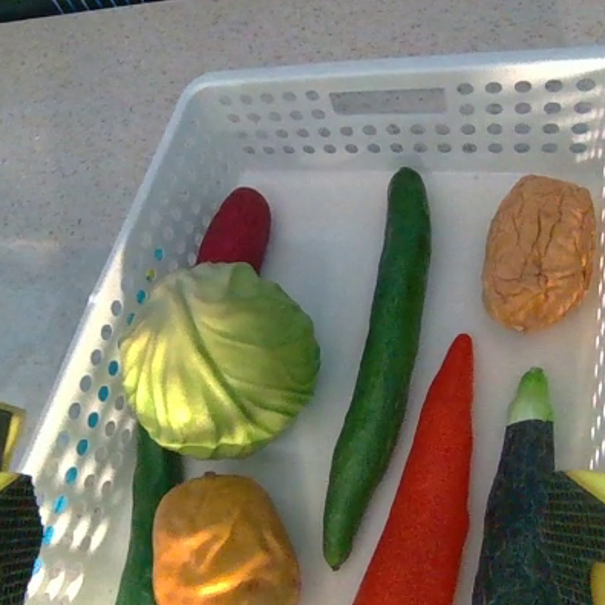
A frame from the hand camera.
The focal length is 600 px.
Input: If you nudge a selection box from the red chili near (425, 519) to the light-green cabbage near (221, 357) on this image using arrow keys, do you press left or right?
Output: left
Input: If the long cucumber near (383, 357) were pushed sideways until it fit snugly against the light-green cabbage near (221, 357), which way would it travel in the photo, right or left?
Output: left
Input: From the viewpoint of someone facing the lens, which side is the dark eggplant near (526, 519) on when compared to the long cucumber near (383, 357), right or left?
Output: left
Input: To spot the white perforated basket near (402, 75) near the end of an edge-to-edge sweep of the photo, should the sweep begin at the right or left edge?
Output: left
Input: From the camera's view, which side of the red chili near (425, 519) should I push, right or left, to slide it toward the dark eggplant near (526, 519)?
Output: left
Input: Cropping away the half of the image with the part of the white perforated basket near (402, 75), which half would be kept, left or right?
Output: left
